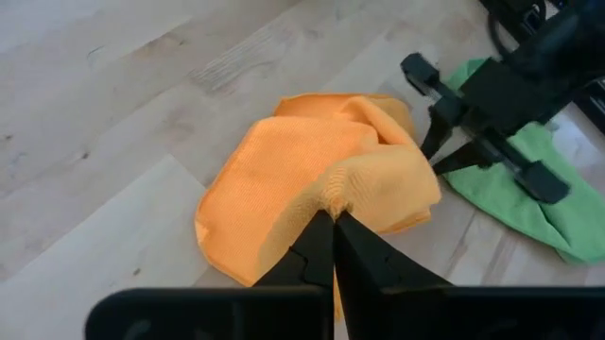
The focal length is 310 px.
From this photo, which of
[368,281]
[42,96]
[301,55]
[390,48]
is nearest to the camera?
[368,281]

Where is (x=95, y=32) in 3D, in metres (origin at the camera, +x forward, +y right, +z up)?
(0.270, -0.186, 0.125)

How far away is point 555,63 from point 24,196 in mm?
412

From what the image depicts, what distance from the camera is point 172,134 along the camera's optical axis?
0.268m

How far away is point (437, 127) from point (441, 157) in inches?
2.15

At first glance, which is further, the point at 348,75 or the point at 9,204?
the point at 348,75

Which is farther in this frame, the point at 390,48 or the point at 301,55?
the point at 390,48

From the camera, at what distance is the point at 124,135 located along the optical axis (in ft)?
0.832

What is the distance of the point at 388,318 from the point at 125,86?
11.45 inches

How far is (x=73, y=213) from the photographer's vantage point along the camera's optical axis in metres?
0.225

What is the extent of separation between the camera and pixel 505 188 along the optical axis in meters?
0.380

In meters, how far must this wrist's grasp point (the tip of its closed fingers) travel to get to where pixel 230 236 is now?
0.158

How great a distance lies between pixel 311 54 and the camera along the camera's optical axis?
0.348 m

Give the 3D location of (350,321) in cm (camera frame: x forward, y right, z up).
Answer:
(8.2, 1.2, -4.0)

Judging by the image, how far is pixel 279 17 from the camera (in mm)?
347

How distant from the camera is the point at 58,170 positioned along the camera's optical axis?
0.754 feet

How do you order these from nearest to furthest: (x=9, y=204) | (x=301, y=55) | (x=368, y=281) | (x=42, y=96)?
(x=368, y=281) < (x=9, y=204) < (x=42, y=96) < (x=301, y=55)

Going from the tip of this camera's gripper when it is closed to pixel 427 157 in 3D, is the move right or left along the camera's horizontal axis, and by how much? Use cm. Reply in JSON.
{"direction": "right", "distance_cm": 11.2}

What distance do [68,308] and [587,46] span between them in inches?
16.39

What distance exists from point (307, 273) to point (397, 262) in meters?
0.021

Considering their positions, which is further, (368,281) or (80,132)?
(80,132)

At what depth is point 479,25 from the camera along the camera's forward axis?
1.580ft

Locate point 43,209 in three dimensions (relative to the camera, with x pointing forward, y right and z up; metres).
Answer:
(0.220, -0.189, -0.026)

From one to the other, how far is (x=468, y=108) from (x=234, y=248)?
0.238 metres

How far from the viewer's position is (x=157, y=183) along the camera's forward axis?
0.252 metres

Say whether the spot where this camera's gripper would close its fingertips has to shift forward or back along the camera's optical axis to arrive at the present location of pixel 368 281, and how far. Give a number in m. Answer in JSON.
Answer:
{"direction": "back", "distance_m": 0.044}

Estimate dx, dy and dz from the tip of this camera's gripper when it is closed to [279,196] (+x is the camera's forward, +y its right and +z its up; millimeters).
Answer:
(144, -31, -1)
